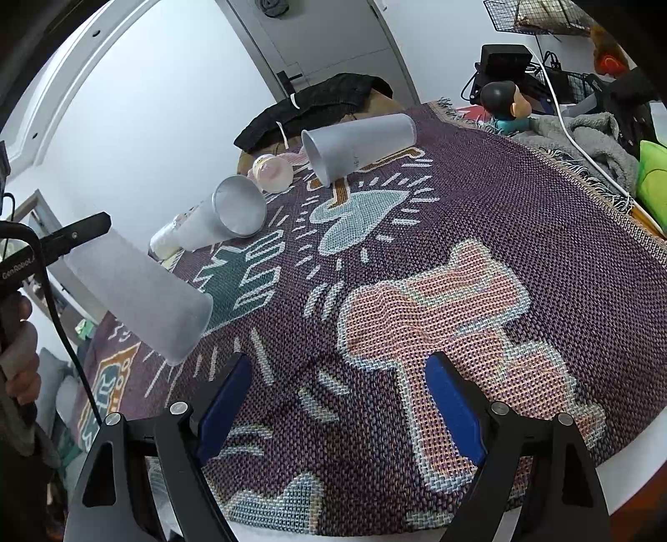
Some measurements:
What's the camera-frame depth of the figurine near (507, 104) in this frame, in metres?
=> 0.203
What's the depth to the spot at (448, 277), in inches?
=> 5.8
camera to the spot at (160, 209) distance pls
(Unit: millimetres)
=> 1751
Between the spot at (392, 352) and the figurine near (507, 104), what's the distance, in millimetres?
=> 323
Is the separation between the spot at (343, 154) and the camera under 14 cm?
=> No
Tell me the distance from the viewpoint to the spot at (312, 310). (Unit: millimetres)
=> 179
